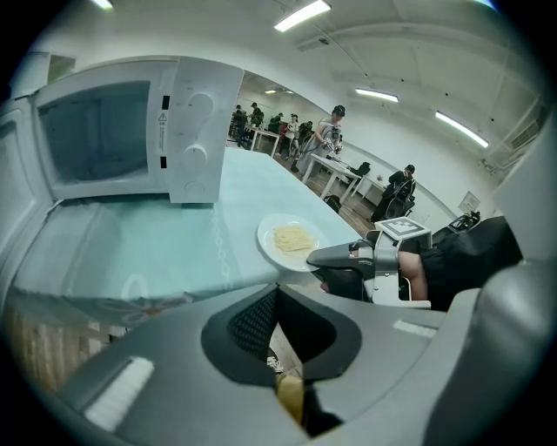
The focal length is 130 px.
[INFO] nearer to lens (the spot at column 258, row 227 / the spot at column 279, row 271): spot at column 279, row 271
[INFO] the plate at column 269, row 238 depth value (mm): 243
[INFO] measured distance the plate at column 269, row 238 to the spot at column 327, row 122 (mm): 2361
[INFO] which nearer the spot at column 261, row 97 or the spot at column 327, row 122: spot at column 327, row 122
